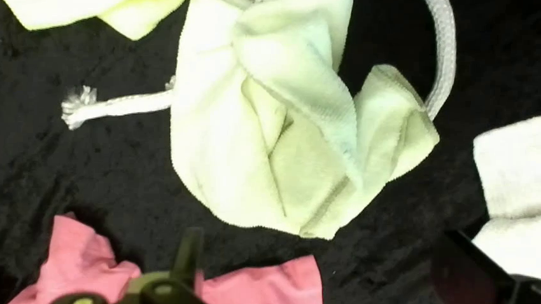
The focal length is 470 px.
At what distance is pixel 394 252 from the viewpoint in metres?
0.433

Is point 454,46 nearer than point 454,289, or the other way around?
point 454,289

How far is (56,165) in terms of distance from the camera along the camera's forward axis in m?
0.389

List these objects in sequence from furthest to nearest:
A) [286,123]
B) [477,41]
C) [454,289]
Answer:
[477,41], [286,123], [454,289]

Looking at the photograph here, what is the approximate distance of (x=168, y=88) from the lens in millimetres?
379

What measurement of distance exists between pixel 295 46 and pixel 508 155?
228mm

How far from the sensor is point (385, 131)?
0.352 m

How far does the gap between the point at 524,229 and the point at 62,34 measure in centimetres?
41.0

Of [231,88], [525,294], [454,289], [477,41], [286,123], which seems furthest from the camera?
[477,41]

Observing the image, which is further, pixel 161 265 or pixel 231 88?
pixel 161 265

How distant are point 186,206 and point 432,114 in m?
0.221

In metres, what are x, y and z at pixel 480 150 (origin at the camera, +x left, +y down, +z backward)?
(-0.176, -0.001, -0.412)

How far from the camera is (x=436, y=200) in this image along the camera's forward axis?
0.422 metres

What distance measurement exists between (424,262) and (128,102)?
30.1 centimetres

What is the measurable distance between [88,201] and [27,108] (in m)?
0.093

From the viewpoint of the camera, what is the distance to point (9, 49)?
1.191ft

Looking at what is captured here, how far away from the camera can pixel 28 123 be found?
0.379m

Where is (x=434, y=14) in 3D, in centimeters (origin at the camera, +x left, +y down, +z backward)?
(-12.2, -10.3, -37.2)

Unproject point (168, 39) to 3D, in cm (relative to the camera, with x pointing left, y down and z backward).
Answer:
(8.1, -8.8, -37.0)

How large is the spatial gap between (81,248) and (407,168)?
0.267 m

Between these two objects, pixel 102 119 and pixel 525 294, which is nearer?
pixel 525 294

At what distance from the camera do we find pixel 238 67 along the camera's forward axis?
12.59 inches

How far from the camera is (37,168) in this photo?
38.8 centimetres
